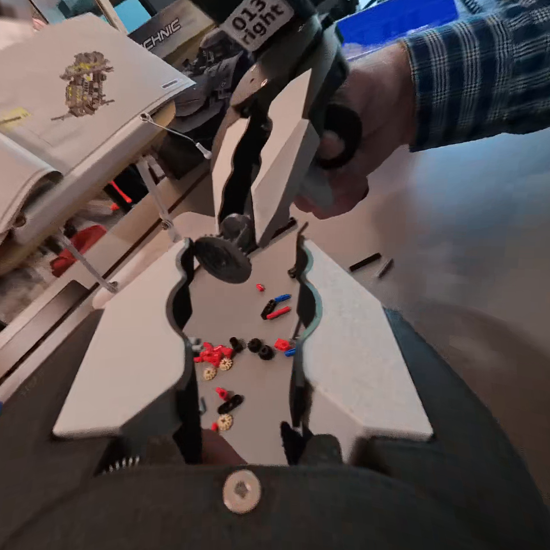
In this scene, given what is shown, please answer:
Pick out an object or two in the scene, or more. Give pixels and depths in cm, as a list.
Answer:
- open instruction booklet (32, 102): 34.3 cm

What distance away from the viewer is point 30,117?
0.335 m

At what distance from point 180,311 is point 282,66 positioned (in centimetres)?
16.4

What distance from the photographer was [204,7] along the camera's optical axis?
0.185 meters

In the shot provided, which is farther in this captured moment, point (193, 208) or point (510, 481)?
point (193, 208)

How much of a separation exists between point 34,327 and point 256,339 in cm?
46.5

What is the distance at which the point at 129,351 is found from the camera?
2.95 inches

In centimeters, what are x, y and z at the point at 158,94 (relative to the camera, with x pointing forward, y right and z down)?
(40.3, -15.9, -24.1)

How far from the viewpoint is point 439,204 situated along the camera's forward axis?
0.329m

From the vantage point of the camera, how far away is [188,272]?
11.7 cm

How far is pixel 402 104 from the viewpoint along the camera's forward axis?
0.764ft

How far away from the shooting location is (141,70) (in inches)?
16.29

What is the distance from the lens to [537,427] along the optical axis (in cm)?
18.9

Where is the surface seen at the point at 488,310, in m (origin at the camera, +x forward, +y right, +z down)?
(0.242, 0.150, 0.025)

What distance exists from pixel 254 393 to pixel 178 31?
0.660 m

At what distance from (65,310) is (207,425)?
1.299 feet
